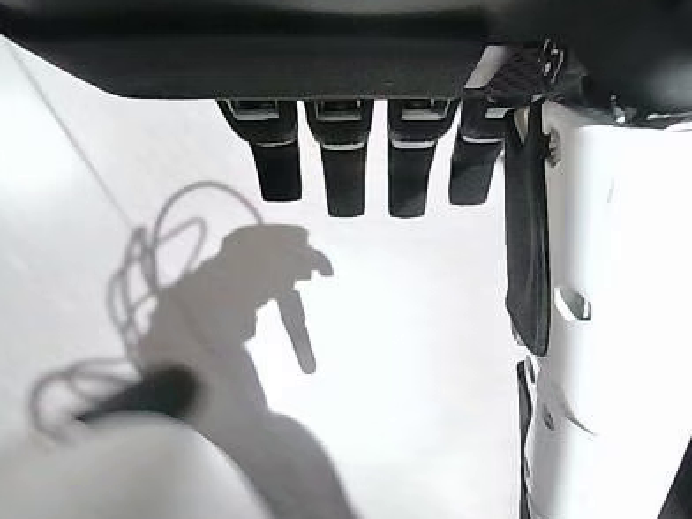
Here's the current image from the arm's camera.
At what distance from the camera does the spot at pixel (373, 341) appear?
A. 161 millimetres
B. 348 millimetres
B.

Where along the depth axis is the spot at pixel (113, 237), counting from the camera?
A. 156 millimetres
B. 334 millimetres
B.

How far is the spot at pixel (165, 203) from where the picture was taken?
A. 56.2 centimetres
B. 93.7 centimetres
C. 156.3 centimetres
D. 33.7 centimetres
D.

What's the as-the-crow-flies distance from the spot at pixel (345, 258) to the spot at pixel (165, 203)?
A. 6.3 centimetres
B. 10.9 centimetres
B.

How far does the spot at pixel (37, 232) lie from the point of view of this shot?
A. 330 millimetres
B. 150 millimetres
A.

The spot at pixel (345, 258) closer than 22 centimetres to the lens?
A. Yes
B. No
B.

